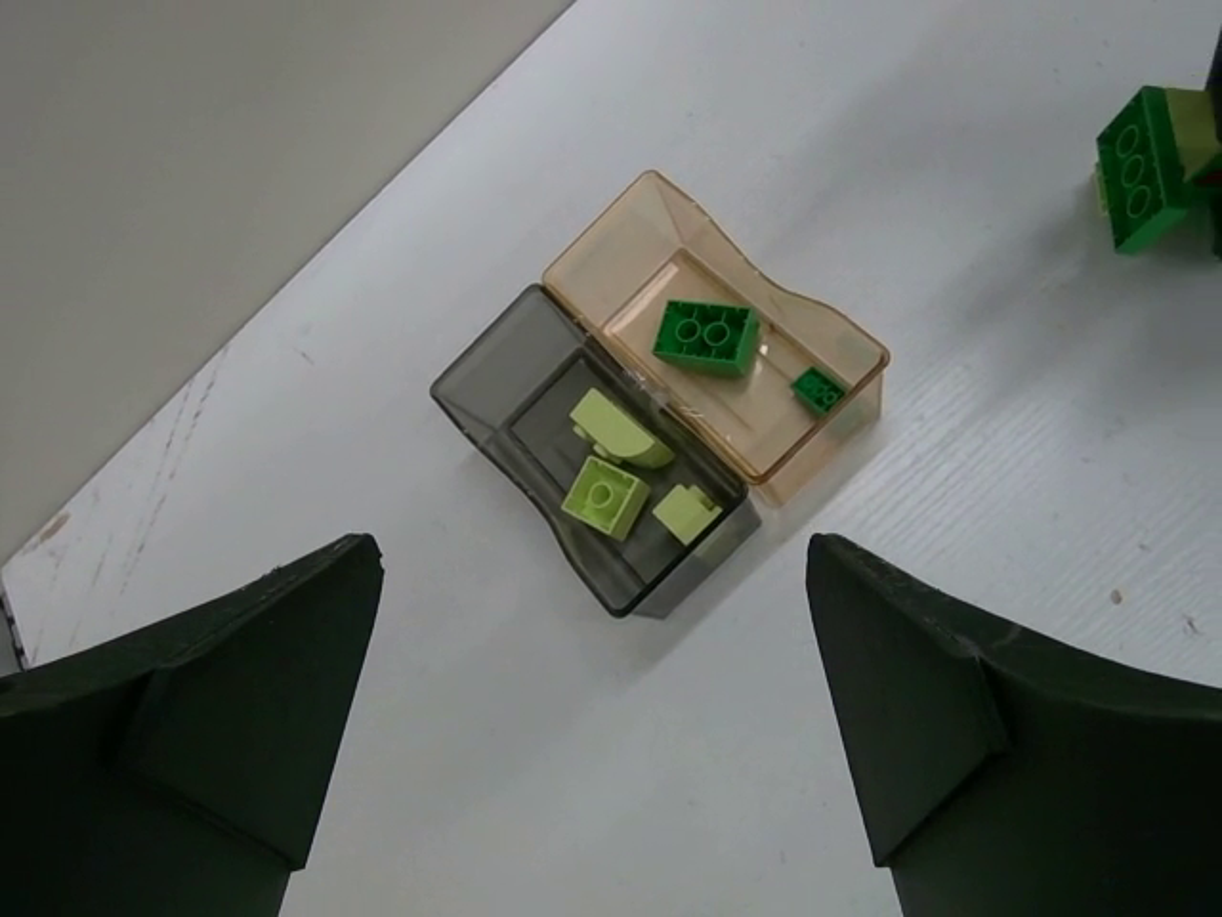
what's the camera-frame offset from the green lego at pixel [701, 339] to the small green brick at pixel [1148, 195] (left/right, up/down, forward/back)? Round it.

Right: 18 cm, up: 5 cm, back: 8 cm.

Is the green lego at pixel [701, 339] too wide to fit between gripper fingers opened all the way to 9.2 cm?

No.

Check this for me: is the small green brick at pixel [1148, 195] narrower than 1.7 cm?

No.

